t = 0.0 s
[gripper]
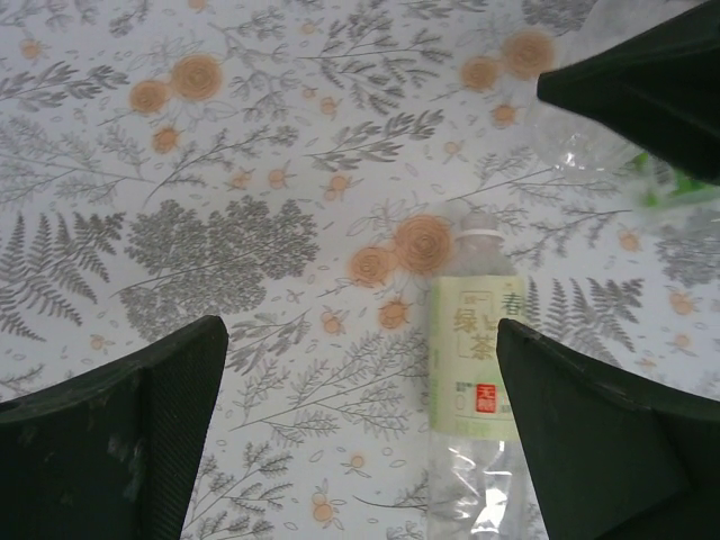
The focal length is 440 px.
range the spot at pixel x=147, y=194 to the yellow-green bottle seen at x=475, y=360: 26.8 cm
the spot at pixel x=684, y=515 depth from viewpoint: 6.4 cm
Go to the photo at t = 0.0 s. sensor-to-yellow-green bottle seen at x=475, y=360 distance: 26.5 cm
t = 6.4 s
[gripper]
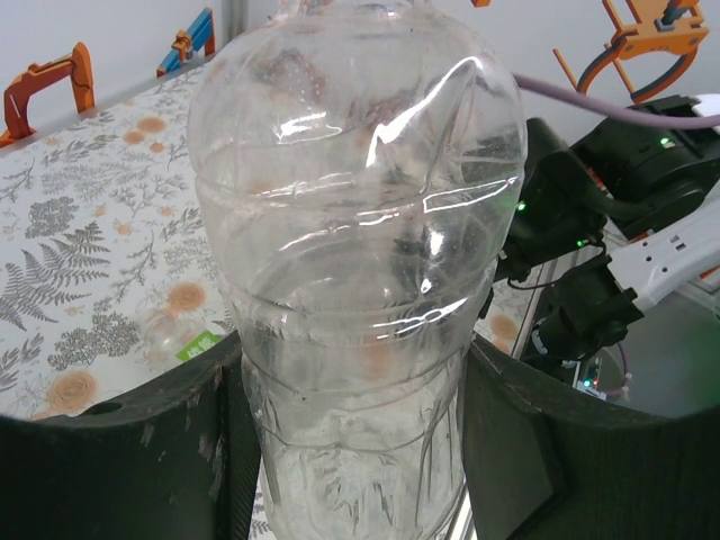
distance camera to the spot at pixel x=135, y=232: 55.3 cm
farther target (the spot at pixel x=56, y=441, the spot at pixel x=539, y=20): The spot at pixel x=539, y=20
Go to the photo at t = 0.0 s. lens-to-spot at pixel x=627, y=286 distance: 32.2 cm
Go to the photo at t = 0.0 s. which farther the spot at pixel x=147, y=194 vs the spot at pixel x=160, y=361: The spot at pixel x=147, y=194
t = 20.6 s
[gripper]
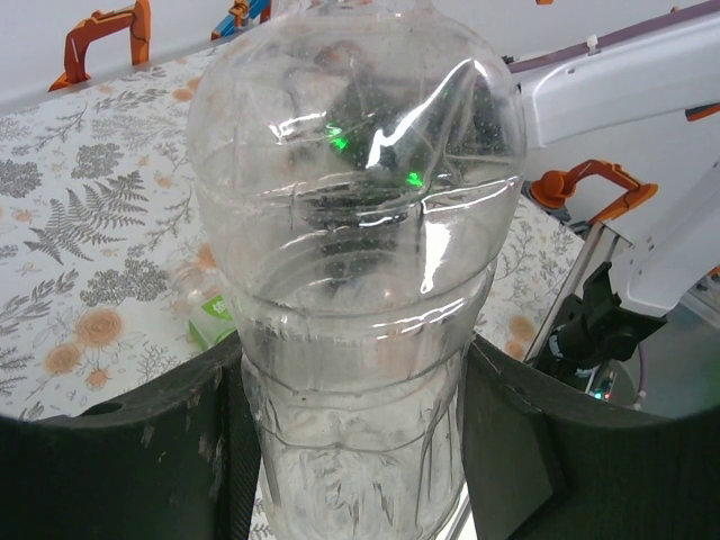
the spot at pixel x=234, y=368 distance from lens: 10.5 cm
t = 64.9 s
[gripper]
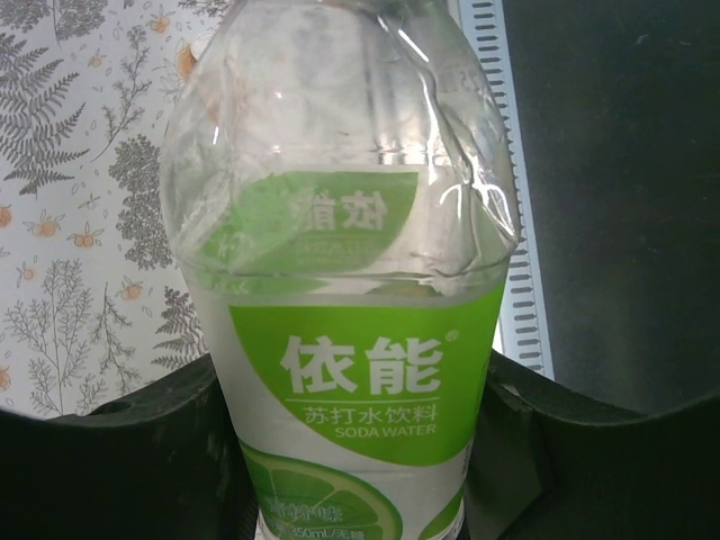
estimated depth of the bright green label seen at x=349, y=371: 6.9 cm
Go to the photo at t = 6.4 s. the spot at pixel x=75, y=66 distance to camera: 65.0 cm
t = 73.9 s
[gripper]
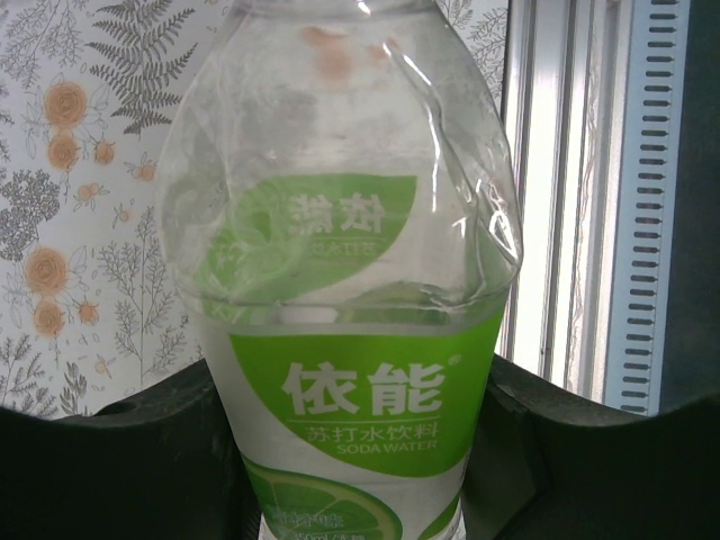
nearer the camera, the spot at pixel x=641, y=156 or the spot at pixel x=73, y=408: The spot at pixel x=641, y=156
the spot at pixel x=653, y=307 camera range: 33.3 cm
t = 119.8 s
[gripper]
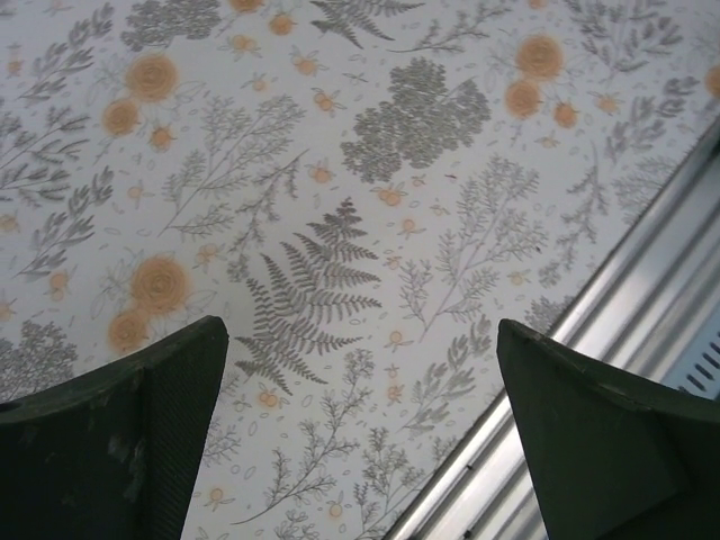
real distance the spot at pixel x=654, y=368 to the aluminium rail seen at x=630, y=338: 3.0 cm
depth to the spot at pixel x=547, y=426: 10.6 cm
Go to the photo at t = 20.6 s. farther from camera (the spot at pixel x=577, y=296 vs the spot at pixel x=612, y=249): The spot at pixel x=612, y=249
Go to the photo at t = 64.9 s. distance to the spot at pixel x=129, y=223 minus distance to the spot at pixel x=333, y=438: 30.5 cm
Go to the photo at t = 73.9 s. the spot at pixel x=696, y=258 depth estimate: 32.8 cm
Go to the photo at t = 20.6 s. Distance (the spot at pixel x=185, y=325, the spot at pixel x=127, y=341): 5.6 cm
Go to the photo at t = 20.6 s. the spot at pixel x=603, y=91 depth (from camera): 30.2 cm
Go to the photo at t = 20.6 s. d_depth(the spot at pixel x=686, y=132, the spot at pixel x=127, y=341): 19.2 cm
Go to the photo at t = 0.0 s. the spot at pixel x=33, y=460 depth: 6.5 cm
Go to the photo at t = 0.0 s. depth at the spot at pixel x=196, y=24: 35.2 cm
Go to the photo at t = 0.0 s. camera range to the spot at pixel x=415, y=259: 32.8 cm
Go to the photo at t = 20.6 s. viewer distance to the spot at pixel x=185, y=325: 46.7 cm
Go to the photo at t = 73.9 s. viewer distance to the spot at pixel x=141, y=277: 37.6 cm
